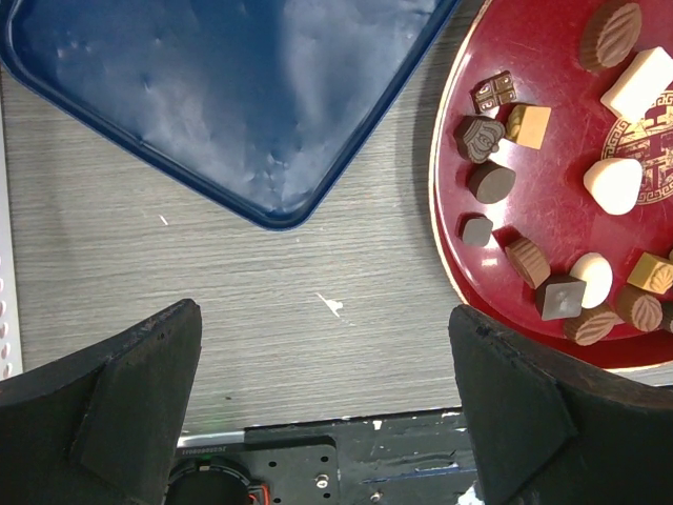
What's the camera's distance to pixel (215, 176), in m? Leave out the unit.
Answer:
0.267
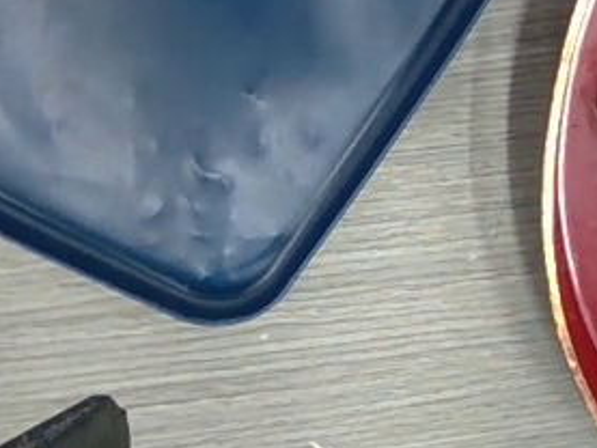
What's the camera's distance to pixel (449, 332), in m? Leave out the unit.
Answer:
0.275
